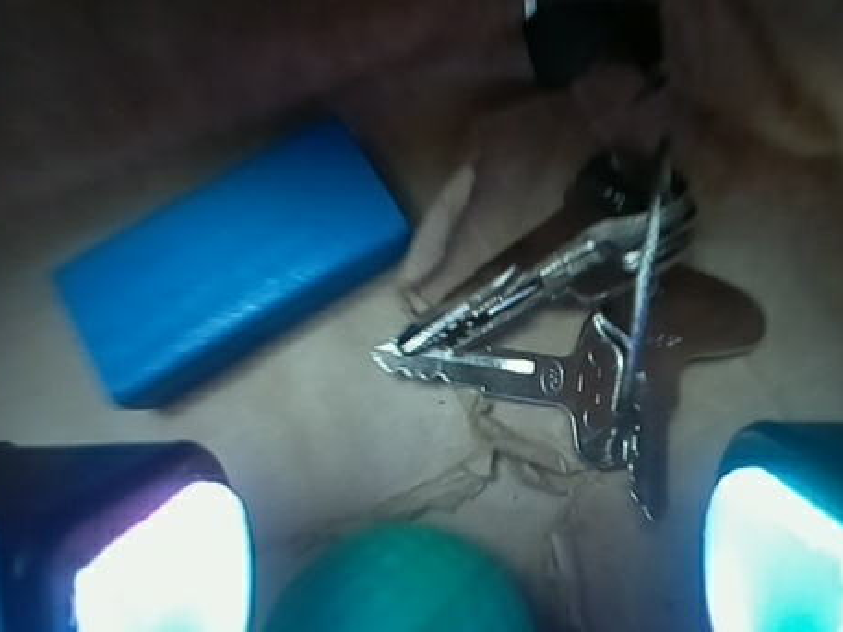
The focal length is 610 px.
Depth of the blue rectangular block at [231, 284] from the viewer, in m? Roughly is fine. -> 0.11 m.
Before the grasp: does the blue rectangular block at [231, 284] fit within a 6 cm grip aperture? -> yes
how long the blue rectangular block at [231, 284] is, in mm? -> close to 62 mm
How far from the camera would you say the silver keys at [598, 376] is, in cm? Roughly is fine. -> It's roughly 12 cm from the lens.
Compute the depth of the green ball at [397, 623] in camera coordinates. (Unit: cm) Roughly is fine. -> Somewhere near 8 cm.
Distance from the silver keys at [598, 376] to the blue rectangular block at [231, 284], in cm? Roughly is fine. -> About 7 cm, straight-line.
